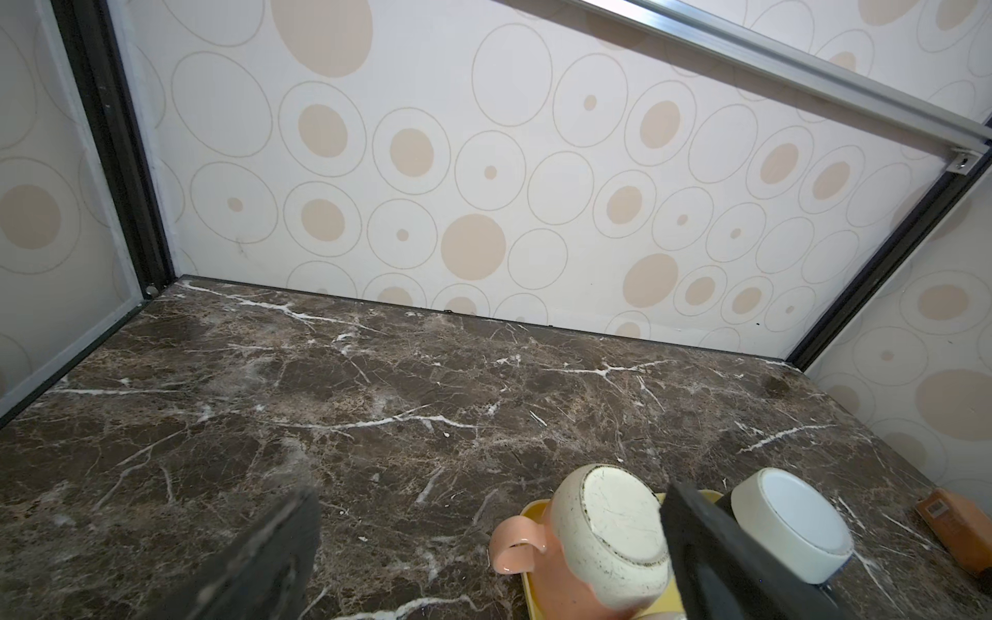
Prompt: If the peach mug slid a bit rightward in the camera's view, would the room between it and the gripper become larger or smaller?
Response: Larger.

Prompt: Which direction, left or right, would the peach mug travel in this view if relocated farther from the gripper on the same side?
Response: Right.

